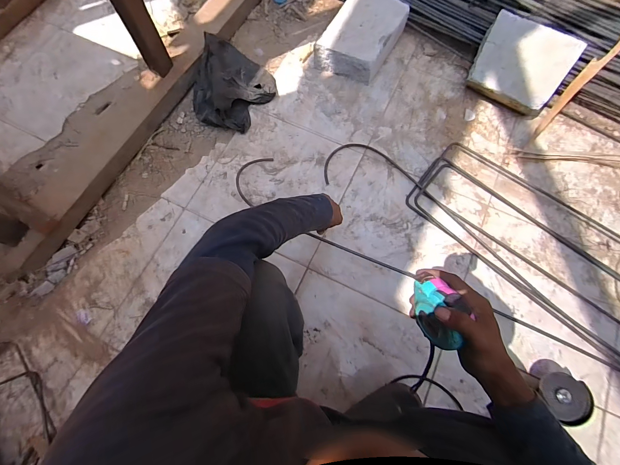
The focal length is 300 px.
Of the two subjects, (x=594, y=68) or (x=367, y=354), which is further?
(x=594, y=68)

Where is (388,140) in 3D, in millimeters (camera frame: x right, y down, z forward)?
(249, -291, 944)

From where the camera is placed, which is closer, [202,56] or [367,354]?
[367,354]

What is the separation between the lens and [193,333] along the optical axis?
239 millimetres

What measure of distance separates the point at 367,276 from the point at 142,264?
622mm

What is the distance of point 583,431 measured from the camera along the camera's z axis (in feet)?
2.287

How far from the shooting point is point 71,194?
809 millimetres

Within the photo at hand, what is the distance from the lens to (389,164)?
3.002 ft

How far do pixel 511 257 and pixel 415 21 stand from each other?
0.887m

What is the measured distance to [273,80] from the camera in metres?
1.007

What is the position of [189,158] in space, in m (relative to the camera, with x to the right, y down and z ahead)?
(-0.378, -0.233, 0.937)

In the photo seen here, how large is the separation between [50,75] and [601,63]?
5.895 feet

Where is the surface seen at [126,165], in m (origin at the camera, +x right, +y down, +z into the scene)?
(-0.563, -0.206, 0.913)

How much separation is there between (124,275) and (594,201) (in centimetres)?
134.2

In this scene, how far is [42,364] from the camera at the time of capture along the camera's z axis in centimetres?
74.5

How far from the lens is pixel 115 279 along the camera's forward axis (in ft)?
2.656

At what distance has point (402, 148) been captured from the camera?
3.096 ft

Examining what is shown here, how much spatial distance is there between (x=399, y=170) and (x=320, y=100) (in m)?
0.356

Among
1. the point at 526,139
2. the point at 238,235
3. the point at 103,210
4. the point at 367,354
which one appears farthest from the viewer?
the point at 526,139

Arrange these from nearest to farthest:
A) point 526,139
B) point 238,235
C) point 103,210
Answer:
point 238,235
point 103,210
point 526,139

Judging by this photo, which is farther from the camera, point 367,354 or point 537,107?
point 537,107

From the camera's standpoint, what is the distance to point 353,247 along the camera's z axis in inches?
33.00

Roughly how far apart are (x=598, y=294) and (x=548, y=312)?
0.161 m
